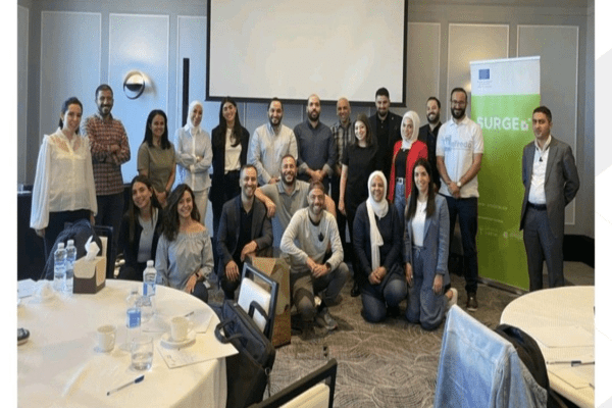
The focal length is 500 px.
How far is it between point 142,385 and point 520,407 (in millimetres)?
1025

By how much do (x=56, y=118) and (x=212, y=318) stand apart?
4.93 metres

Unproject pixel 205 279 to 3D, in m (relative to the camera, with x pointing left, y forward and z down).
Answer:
(0.63, 3.15, 0.48)

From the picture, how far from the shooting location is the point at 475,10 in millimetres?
5996

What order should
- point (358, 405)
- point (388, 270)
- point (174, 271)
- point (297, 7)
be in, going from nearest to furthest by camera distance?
point (358, 405) < point (174, 271) < point (388, 270) < point (297, 7)

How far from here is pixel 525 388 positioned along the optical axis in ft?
4.24

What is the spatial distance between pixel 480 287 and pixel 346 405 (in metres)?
2.68

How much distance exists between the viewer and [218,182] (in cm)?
468

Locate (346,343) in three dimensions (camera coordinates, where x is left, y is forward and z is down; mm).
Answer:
(-270, 3359, 934)

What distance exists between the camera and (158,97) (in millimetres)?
5902

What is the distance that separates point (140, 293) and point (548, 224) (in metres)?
3.12

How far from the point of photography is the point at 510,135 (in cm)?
465

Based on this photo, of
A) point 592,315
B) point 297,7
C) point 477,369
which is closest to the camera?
point 477,369

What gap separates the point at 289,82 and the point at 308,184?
204 centimetres

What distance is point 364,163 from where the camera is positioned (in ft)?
14.6

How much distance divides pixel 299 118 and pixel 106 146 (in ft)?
8.36

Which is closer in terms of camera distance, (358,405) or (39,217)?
(358,405)

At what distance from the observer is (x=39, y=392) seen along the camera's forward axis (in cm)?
135

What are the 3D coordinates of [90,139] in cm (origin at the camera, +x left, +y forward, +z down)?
(170, 395, -51)

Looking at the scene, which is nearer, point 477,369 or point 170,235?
point 477,369

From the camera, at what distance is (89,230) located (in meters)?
2.67

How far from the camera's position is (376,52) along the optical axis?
225 inches

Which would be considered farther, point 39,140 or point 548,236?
point 39,140
